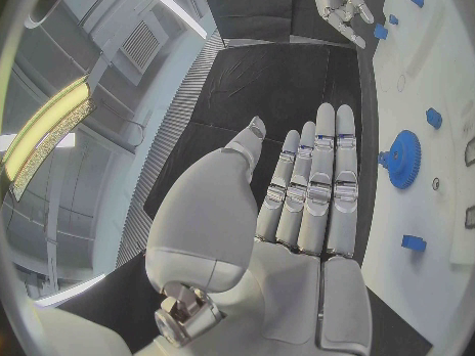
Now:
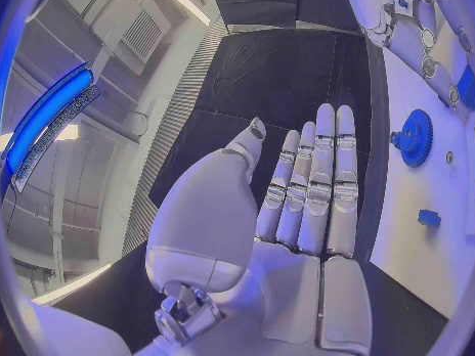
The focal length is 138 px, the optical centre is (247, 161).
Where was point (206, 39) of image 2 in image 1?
[202, 52]
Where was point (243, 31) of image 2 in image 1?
[238, 45]
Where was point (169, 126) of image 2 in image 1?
[165, 137]
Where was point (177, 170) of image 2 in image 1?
[172, 182]
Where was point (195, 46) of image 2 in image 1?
[191, 59]
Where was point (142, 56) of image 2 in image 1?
[140, 67]
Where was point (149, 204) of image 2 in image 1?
[144, 215]
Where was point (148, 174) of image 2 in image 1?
[144, 185]
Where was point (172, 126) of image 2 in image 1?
[168, 138]
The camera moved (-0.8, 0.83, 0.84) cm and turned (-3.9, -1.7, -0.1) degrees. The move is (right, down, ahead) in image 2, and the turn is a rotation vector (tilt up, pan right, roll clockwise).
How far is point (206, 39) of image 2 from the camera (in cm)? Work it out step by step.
Same point in image 1: (202, 52)
Lens distortion: too large to triangulate
Estimated depth: about 143.6 cm
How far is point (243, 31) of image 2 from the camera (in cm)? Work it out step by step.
Same point in image 1: (238, 45)
Lens distortion: too large to triangulate
Estimated depth: about 110.2 cm
